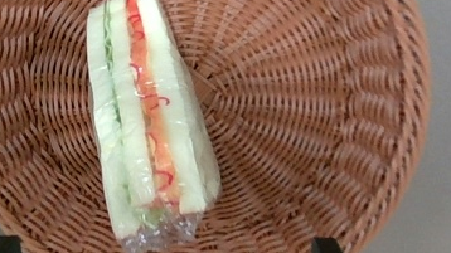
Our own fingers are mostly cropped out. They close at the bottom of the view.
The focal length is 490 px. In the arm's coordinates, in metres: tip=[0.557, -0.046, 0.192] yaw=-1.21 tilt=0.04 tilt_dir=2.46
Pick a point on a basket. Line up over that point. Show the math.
Basket: pixel (330, 30)
Where the gripper would land: (185, 167)
Offset right in the picture: about 0.092 m
Offset up in the picture: about 0.058 m
Picture right, in the arm's axes = (cos(yaw), sin(yaw)) = (cos(-1.21), sin(-1.21)) = (0.353, -0.936)
Picture up, in the arm's axes = (-sin(yaw), cos(yaw)) = (0.936, 0.353)
Move = offset right * picture right + offset up * picture up = 0.092 * (0.353, -0.936) + 0.058 * (0.936, 0.353) = (0.087, -0.066) m
New position = tip + move = (0.557, -0.046) + (0.087, -0.066) = (0.644, -0.112) m
Distance to move = sqrt(0.087^2 + (-0.066)^2) = 0.109 m
Lined up to begin with (within 0.02 m)? 0.109 >= 0.02, so no
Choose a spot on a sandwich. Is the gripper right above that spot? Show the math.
Sandwich: pixel (150, 127)
Where the gripper would land: (185, 167)
Offset right in the picture: about -0.019 m
Offset up in the picture: about 0.016 m
Picture right, in the arm's axes = (cos(yaw), sin(yaw)) = (cos(-1.21), sin(-1.21)) = (0.353, -0.936)
Picture up, in the arm's axes = (-sin(yaw), cos(yaw)) = (0.936, 0.353)
Move = offset right * picture right + offset up * picture up = -0.019 * (0.353, -0.936) + 0.016 * (0.936, 0.353) = (0.008, 0.023) m
New position = tip + move = (0.557, -0.046) + (0.008, 0.023) = (0.565, -0.023) m
Distance to move = sqrt(0.008^2 + 0.023^2) = 0.024 m
Lined up (within 0.02 m)? 0.024 >= 0.02, so no
